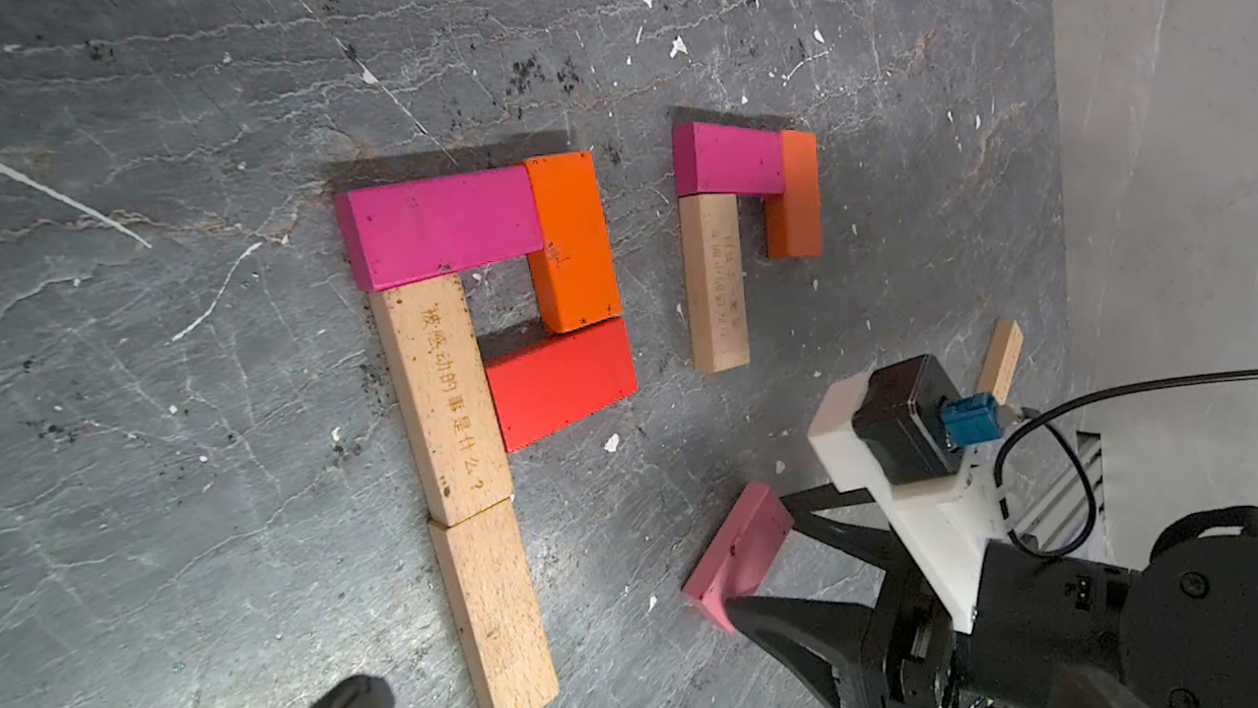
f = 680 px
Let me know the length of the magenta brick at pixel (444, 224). 60 mm
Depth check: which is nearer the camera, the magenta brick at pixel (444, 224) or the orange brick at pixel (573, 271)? the magenta brick
